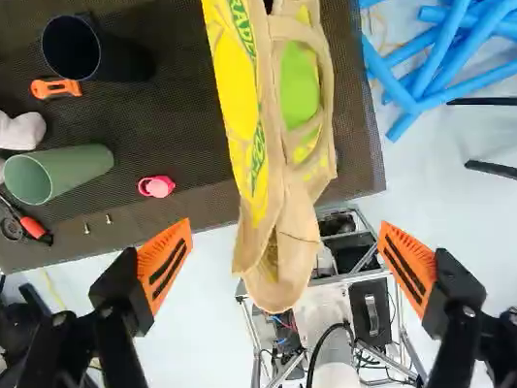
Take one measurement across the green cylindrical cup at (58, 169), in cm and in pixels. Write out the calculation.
True span: about 8.3 cm
Opposite edges: (55, 149), (62, 194)
Apparent span = sqrt((62 - 55)^2 + (194 - 149)^2) = 46 px
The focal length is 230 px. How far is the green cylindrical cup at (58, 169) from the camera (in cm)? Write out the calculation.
Depth = focal length * true span / apparent span = 230 * 8.3 / 46 = 41.5 cm
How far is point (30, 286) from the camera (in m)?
1.397
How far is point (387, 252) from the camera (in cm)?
16.5
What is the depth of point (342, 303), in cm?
75.0
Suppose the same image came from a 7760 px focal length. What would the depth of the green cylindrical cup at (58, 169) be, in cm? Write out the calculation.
Depth = focal length * true span / apparent span = 7760 * 8.3 / 46 = 1400.2 cm
